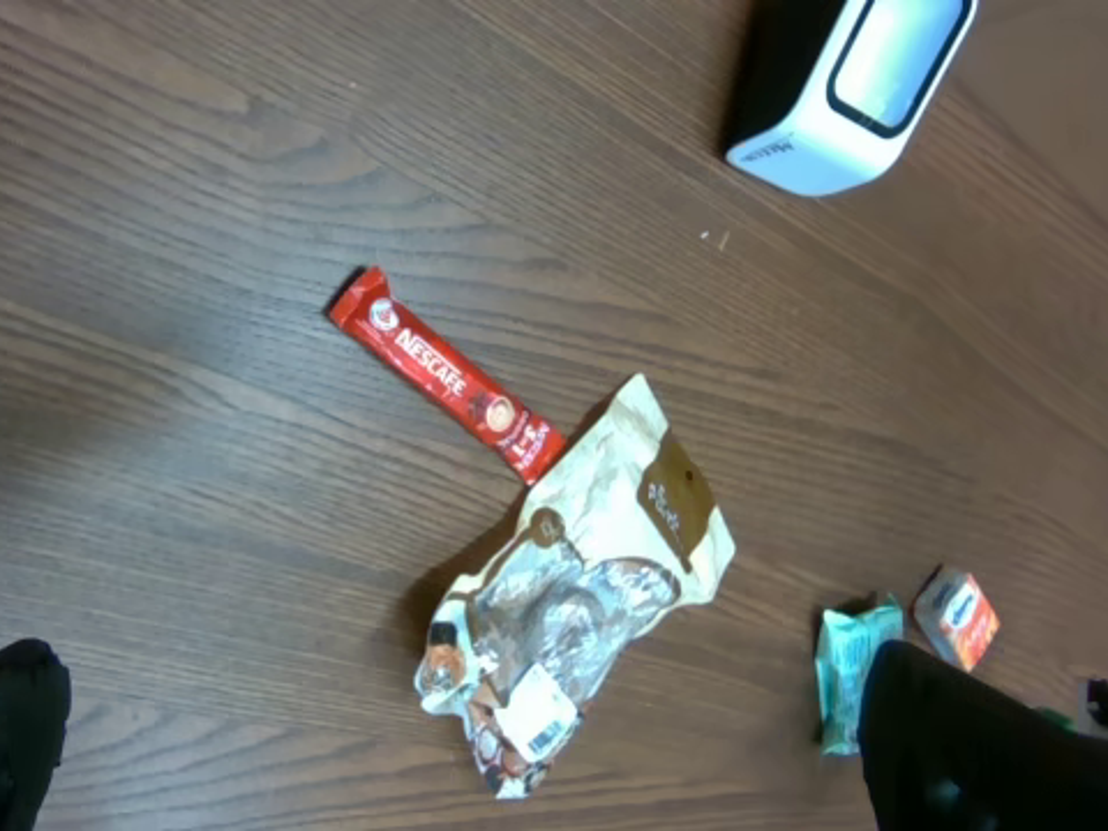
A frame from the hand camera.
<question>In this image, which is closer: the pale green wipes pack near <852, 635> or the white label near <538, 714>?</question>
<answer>the white label</answer>
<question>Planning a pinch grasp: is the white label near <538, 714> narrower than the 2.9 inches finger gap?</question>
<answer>yes</answer>
